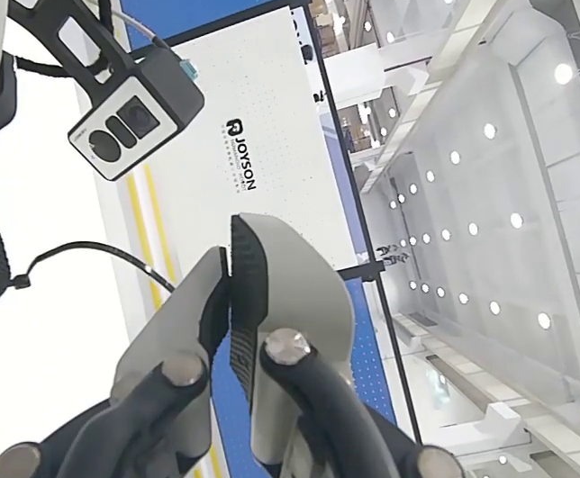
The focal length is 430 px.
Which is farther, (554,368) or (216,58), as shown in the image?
(554,368)

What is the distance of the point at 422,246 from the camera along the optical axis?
5785mm

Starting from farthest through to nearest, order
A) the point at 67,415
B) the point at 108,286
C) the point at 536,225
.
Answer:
1. the point at 536,225
2. the point at 108,286
3. the point at 67,415

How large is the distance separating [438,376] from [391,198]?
215.4 cm

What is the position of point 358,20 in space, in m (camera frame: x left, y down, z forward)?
(-0.713, -2.261, 4.460)

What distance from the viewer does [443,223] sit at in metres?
5.613

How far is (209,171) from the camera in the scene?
1407 millimetres

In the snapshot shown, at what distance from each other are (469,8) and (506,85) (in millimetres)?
842

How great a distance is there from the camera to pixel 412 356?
5518 mm

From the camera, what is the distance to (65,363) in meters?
0.481

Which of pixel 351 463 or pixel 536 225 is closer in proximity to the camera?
pixel 351 463

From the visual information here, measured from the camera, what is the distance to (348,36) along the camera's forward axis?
4.504 m

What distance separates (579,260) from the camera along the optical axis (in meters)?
3.766

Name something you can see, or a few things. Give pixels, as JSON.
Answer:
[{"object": "strap", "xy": [87, 243]}]

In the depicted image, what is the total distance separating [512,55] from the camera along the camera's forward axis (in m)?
3.602

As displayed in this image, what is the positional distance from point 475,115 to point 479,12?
1.205m

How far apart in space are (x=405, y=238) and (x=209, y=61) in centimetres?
473.4

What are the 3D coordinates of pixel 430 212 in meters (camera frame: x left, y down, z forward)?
(-1.756, -0.348, 5.692)
